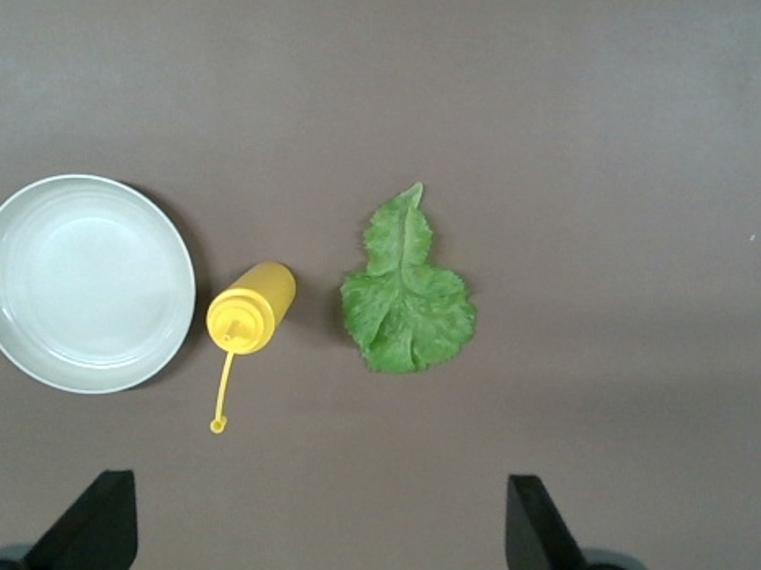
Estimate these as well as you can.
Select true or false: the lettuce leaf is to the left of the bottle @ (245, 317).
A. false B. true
A

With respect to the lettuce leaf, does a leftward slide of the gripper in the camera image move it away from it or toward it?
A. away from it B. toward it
A

